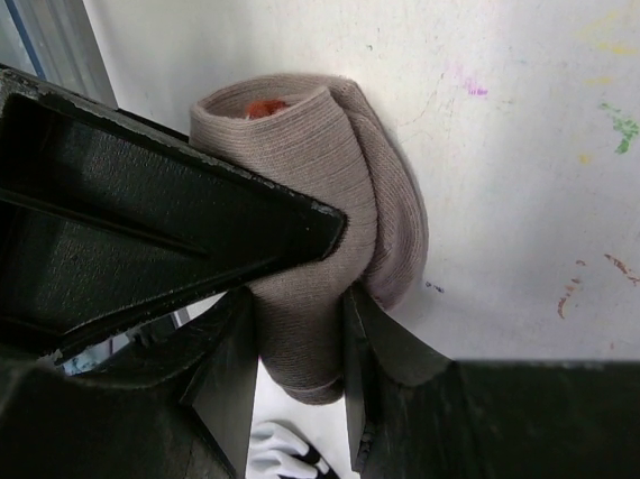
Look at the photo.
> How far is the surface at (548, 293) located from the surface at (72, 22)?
Taking depth into account, the surface at (548, 293) and the surface at (72, 22) are 0.230 m apart.
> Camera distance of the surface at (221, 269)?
From the lens, the surface at (221, 269) is about 0.115 m away.
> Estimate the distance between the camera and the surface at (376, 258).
The range from the camera to the surface at (376, 258) is 0.132 m.
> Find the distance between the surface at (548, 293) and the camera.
Seen from the camera, the surface at (548, 293) lies at a depth of 0.112 m.
